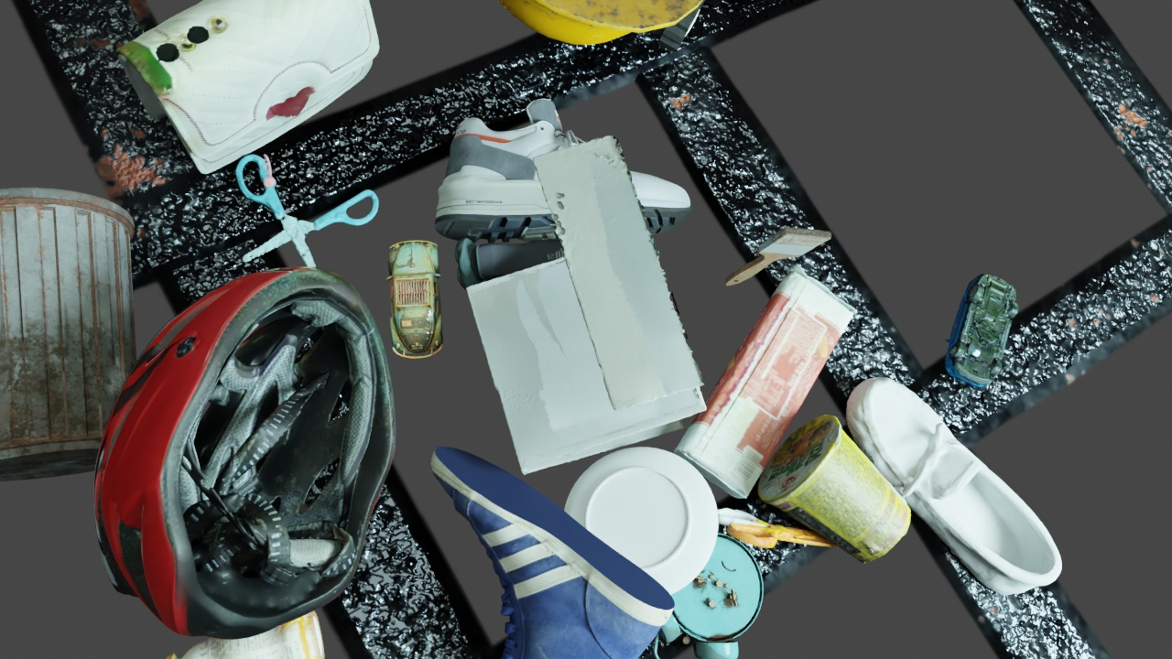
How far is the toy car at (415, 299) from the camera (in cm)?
74.6
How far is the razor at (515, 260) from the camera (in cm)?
77.8
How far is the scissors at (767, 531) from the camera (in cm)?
76.0
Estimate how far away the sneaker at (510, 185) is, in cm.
78.6
